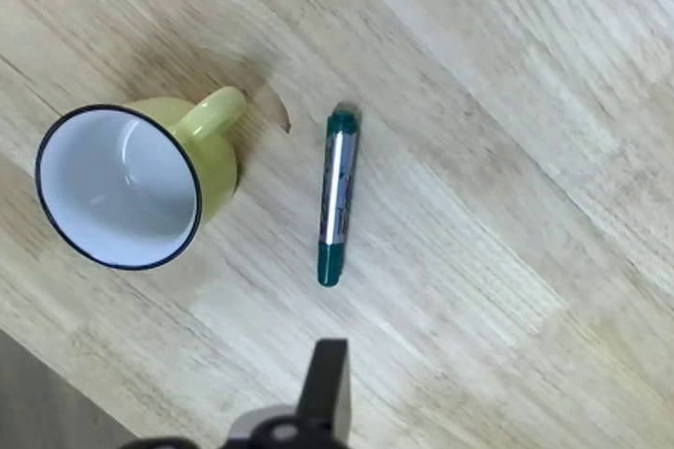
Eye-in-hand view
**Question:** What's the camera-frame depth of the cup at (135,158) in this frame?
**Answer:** Maybe 46.2 centimeters.

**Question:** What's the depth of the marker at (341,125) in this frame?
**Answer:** Maybe 43.3 centimeters.

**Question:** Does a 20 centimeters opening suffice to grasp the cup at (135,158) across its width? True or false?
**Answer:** True.

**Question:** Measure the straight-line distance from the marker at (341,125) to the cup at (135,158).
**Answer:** Roughly 14.4 centimeters in a straight line.

